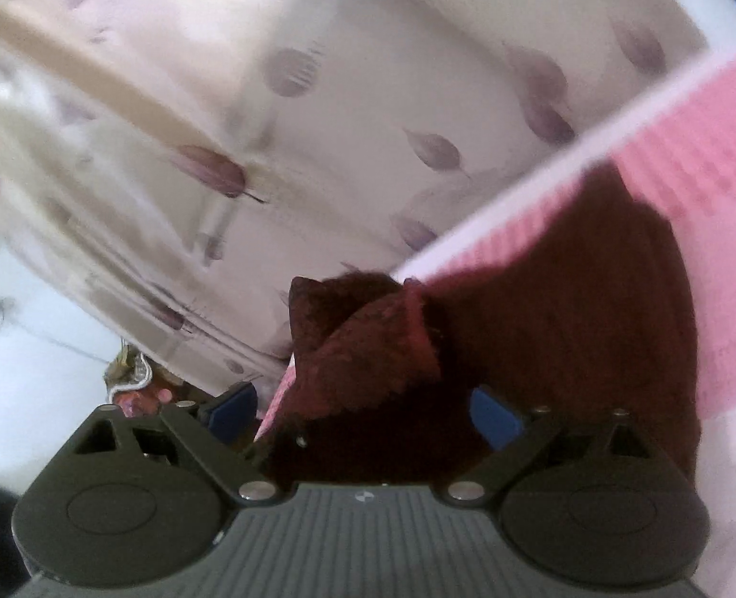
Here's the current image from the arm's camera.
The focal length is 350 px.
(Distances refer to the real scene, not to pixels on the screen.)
- How far from point x=128, y=239 is point x=197, y=358? Tell me briefly.
- Straight line: 57.7 centimetres.
- What distance is point x=421, y=118 from the camera at? Tell me briefly.
- Around 42.4 centimetres.
- How far is point x=197, y=358 from me, looking through this camera? Tell me briefly.
- 117.2 centimetres or so.
- point x=148, y=83 further from lens than point x=128, y=239
Return a boolean.
- False
- Tell me how far into the scene point x=289, y=256 sits, measured from the camera. Answer in a sentence.
- The camera is 69.1 centimetres from point x=289, y=256.
- I need to know: is point x=386, y=155 over 80 centimetres from the camera? Return a boolean.
- False
